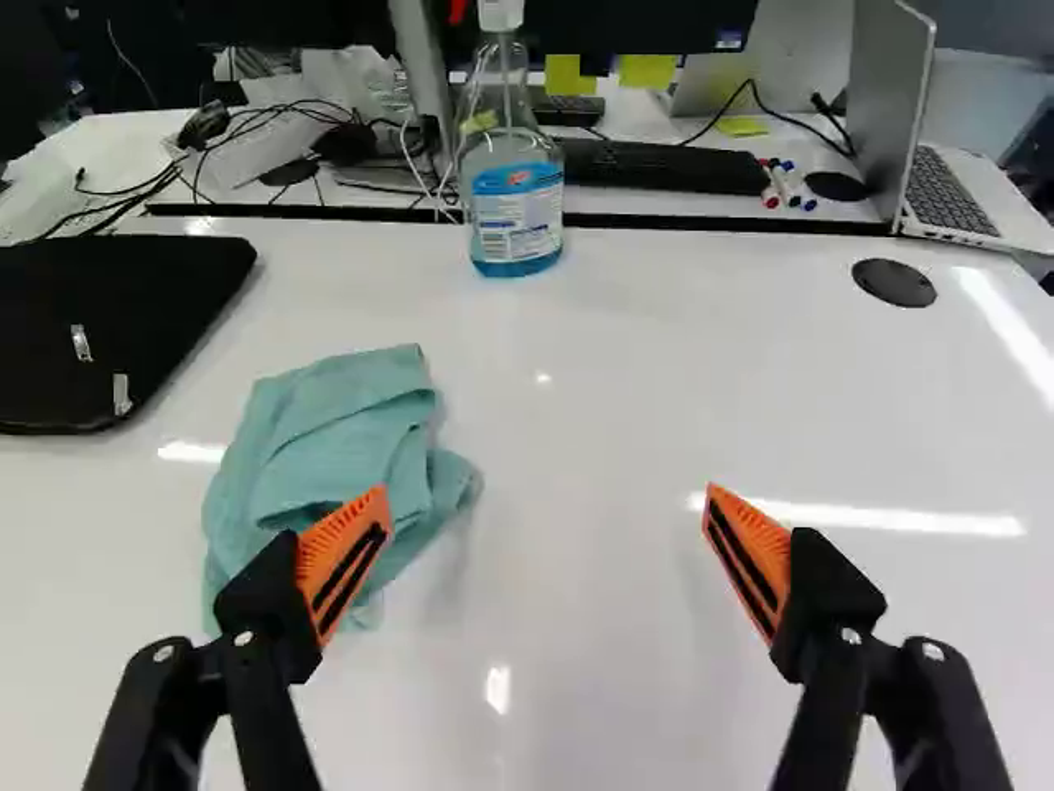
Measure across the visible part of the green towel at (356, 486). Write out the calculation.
Actual size ≈ 17.1 cm
Opposite edges: (208, 493), (474, 481)
Size in pixels = √((474 - 208)² + (493 - 481)²) = 266 px
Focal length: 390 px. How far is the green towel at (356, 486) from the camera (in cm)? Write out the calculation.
Distance = focal length · actual size / size in pixels = 390 · 17.1 / 266 = 25.1 cm
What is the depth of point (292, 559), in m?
0.121
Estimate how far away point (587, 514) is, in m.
0.282
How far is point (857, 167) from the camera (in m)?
0.598
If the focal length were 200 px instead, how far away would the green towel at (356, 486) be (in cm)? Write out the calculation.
Distance = focal length · actual size / size in pixels = 200 · 17.1 / 266 = 12.9 cm
